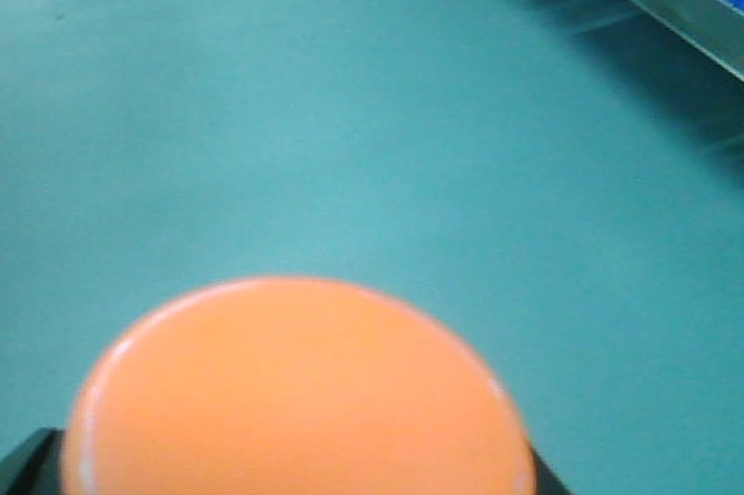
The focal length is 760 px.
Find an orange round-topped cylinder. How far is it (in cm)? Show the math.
Location: (302, 483)
Edge pixels: (63, 469), (532, 469)
Apparent span = 532 - 63 = 469 px
Actual span ~ 5.5 cm
Depth = focal length * actual span / apparent span = 760 * 5.5 / 469 = 8.9 cm
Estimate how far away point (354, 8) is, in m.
2.122
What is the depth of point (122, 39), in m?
2.086
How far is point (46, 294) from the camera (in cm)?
145.9
